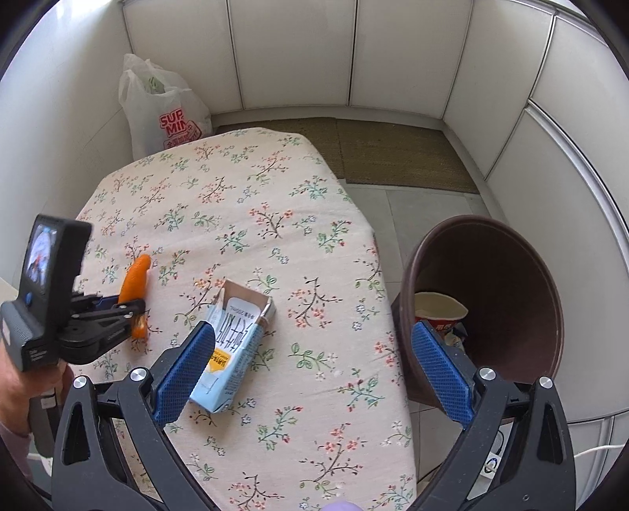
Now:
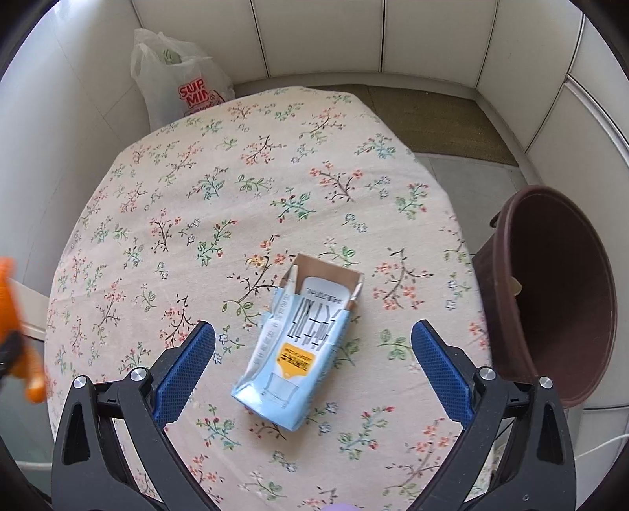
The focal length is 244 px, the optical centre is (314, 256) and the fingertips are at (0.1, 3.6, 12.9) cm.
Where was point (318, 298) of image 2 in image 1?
[237, 314]
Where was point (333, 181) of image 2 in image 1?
[266, 220]
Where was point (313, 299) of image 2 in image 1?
[234, 314]
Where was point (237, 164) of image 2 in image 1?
[195, 202]
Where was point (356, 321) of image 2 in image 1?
[272, 334]
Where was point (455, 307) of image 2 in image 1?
[361, 328]
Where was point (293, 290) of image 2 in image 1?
[221, 307]
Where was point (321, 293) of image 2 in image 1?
[240, 310]
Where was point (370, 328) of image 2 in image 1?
[283, 340]
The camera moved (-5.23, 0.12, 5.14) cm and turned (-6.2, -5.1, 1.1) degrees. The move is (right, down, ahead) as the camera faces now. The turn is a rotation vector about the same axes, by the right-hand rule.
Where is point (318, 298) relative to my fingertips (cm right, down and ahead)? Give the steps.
In image 1: (237, 314)
Lens distortion: too large to triangulate
Estimated depth ≈ 16.6 cm
Right of the camera = (x - centre x) × depth / focal length = (318 - 314) × 16.6 / 244 = 0.3 cm
Down from the camera = (y - centre y) × depth / focal length = (298 - 256) × 16.6 / 244 = 2.9 cm
From the fingertips = (right, down, depth) - fingertips = (0.3, 2.9, 16.6) - (0.1, 3.6, 12.9) = (0.2, -0.7, 3.7) cm
Between the fingers? no
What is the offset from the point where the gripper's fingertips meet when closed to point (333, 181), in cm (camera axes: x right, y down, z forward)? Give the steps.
In image 1: (266, 220)
Lens distortion: small
Corrected for the turn = (266, 220) rotated by (6.2, 5.1, -1.1) degrees = (287, 194)
Parallax in x = 287 - 333 = -46 px
Pixels from centre = 287 - 314 = -27 px
Depth = (focal length × move right - pixels from centre × move ahead) / parallax = (244 × (-5.23) - (-27) × 5.14) / (-46) = (-1276.12 - (-138.78)) / (-46) = -1137.34 / (-46) = 24.7 cm
Right of the camera ≈ 1.9 cm
Down from the camera ≈ -7.9 cm
From the fingertips = (right, down, depth) - fingertips = (1.9, -7.9, 24.7) - (0.1, 3.6, 12.9) = (1.8, -11.5, 11.8) cm
Between the fingers? no
